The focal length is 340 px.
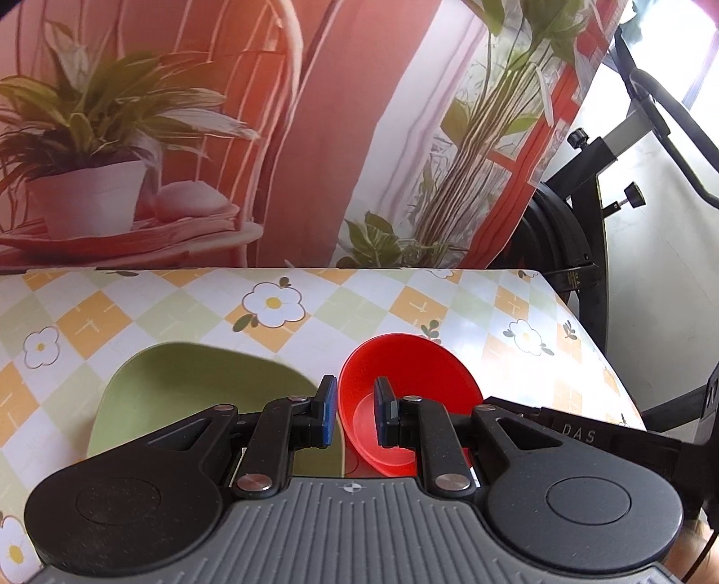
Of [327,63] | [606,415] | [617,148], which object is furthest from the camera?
[617,148]

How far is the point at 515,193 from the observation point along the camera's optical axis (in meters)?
0.553

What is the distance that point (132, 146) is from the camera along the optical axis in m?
0.250

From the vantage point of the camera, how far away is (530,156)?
0.498 meters

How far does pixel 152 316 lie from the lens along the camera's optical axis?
0.249 metres

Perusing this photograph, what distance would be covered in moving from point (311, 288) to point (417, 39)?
295 mm

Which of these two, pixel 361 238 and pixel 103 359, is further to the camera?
pixel 361 238

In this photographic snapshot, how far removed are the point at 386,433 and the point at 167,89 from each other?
0.315 meters

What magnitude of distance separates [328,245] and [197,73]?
1.019 ft

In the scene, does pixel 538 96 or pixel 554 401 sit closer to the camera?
pixel 554 401

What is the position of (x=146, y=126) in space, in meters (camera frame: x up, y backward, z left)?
(0.168, -0.241, 0.196)

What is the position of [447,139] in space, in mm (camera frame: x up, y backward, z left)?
(230, -417, -132)

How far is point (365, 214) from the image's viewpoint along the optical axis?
474mm

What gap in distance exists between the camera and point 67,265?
286mm

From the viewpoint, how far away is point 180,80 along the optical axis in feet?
0.721

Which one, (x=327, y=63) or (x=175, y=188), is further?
(x=175, y=188)

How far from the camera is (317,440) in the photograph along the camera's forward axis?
98 mm

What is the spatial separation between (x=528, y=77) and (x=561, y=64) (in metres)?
0.091

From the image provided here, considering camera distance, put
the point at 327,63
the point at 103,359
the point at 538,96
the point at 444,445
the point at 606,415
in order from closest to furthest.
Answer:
1. the point at 444,445
2. the point at 103,359
3. the point at 327,63
4. the point at 606,415
5. the point at 538,96

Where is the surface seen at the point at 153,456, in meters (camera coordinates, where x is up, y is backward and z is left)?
(-0.035, -0.061, 0.045)

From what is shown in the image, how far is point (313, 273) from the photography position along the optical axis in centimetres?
35.6

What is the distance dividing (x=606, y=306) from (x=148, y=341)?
0.808 meters

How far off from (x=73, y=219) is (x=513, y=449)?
0.416 meters
